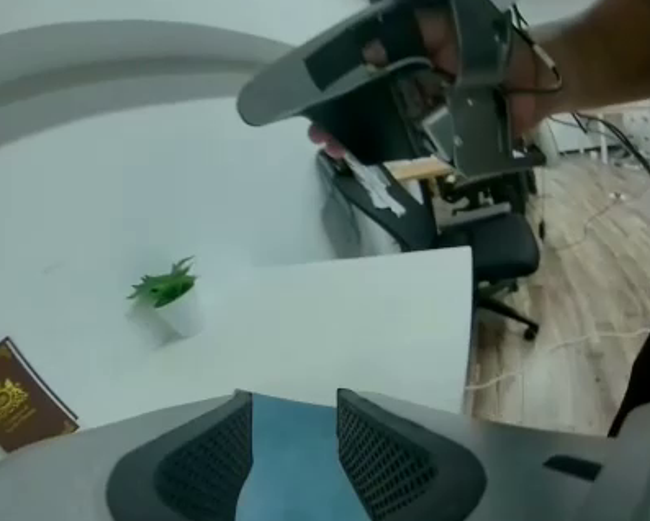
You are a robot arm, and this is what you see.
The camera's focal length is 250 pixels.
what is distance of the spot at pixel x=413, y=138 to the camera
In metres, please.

Depth: 0.160 metres.

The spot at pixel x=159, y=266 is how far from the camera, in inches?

Maybe 20.6 inches.

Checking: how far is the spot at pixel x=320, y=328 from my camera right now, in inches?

Roughly 16.4 inches from the viewpoint.

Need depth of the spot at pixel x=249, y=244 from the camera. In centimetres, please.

I'd estimate 77.0 centimetres.

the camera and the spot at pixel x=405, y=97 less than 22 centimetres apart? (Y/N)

Y

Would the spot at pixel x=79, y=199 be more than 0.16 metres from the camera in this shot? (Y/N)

Y

